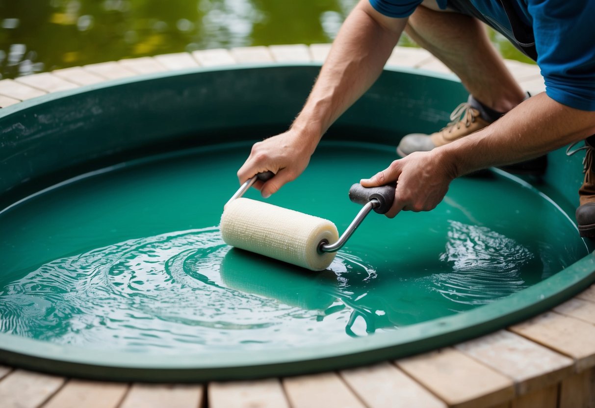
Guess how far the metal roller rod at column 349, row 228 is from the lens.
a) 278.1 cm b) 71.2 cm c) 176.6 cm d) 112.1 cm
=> c) 176.6 cm
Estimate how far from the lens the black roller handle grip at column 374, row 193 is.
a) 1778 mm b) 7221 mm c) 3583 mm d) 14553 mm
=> a) 1778 mm
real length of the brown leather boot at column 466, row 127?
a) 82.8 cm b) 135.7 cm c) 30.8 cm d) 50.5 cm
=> c) 30.8 cm
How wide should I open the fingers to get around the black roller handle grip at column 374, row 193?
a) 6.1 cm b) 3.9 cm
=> b) 3.9 cm
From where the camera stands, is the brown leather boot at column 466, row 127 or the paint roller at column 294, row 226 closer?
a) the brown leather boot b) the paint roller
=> b) the paint roller
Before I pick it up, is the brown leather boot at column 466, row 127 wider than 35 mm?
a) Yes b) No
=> a) Yes
